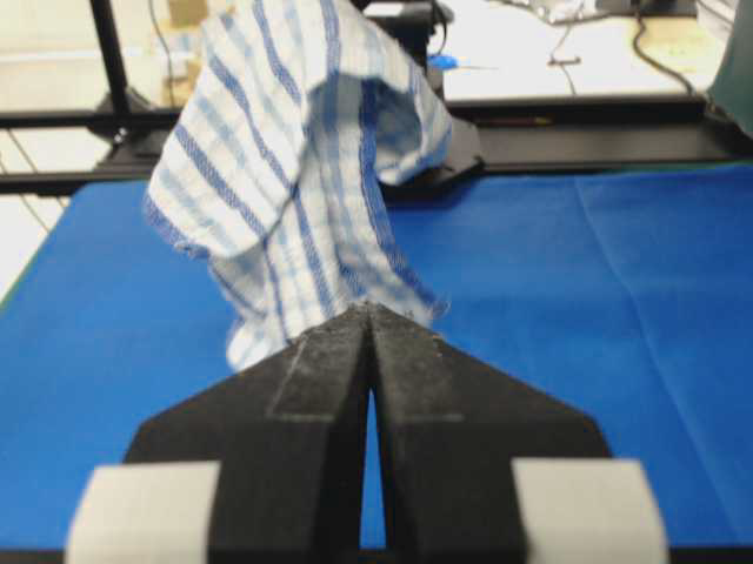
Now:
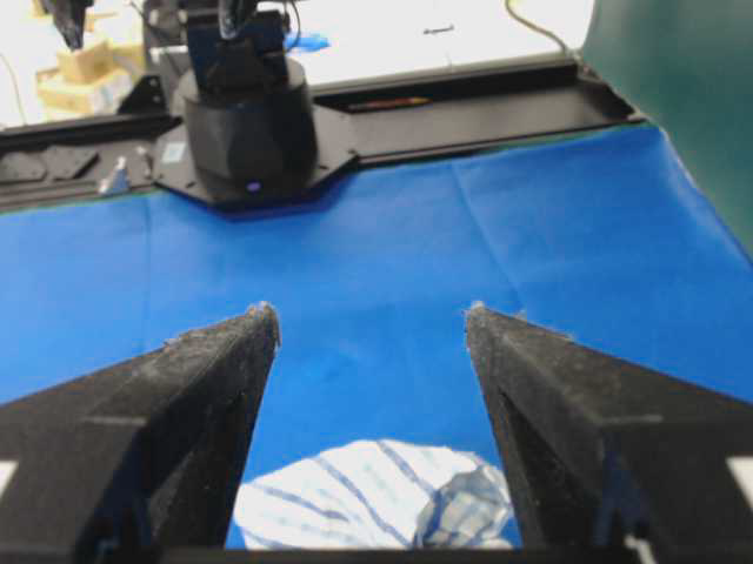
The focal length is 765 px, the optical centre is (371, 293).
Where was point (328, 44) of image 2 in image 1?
[456, 64]
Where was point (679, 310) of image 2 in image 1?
out of view
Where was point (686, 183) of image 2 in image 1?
out of view
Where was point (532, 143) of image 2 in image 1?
[654, 169]
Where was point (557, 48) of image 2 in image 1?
[681, 88]
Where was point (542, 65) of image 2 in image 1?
[668, 100]
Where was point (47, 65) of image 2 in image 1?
[175, 73]
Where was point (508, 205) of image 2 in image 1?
[627, 222]
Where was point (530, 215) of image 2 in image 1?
[648, 233]
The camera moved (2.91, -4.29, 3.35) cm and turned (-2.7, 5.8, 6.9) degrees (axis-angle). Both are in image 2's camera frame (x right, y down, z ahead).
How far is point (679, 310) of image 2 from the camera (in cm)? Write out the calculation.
Match in image 1: out of view, so can't triangulate
Depth ≈ 55.9 cm
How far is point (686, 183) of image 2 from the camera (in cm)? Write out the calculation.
Match in image 1: out of view, so can't triangulate
Depth ≈ 68.6 cm
